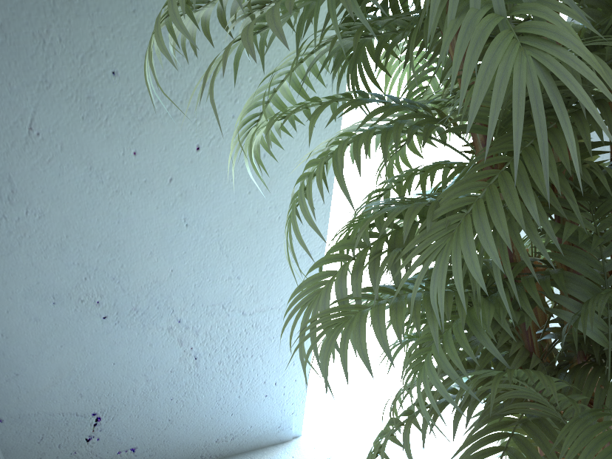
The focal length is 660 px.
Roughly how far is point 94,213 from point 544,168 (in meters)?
1.42

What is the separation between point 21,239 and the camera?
1699mm

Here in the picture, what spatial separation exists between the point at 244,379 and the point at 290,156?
0.98 meters

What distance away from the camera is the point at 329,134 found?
1.84 m

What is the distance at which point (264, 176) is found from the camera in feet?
6.07

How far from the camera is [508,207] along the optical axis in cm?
72

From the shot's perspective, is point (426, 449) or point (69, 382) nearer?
point (69, 382)

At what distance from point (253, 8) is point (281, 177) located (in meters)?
0.88

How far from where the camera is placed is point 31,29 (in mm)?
1382

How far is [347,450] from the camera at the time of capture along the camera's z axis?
2619 millimetres

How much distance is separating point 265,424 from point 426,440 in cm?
65

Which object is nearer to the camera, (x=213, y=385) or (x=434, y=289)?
(x=434, y=289)

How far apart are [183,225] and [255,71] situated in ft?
1.63

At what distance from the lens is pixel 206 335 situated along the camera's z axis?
219cm

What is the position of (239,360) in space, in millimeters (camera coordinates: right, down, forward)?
(-240, 469, 2337)

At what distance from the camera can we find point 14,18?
1.36m

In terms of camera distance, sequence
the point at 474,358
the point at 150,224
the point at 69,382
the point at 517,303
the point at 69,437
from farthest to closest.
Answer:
1. the point at 69,437
2. the point at 69,382
3. the point at 150,224
4. the point at 517,303
5. the point at 474,358

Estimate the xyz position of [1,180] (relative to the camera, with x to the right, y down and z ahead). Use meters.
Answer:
(-0.73, -0.12, 1.58)

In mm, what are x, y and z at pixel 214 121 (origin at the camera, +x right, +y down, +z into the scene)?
(-234, -276, 1680)

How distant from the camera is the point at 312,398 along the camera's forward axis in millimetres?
3127

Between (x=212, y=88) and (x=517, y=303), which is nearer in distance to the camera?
(x=212, y=88)

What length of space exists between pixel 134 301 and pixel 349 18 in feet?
4.12

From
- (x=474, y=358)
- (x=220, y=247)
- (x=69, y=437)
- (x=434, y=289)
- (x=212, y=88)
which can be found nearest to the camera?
(x=212, y=88)
